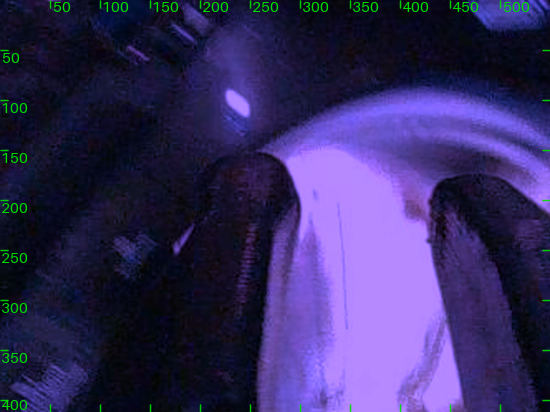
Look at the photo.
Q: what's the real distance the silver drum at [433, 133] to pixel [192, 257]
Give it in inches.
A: 14.8
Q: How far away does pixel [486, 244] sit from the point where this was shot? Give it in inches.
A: 3.1
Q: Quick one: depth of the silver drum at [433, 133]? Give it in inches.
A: 17.0
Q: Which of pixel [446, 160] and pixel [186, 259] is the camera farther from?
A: pixel [446, 160]
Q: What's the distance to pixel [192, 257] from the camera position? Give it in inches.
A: 2.9
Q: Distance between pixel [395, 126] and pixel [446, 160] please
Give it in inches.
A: 1.6
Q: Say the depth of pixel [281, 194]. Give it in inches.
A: 3.5
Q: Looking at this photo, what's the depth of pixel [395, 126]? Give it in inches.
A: 17.4
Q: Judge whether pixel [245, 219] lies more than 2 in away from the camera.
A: Yes.
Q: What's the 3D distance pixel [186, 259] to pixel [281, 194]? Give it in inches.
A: 0.7
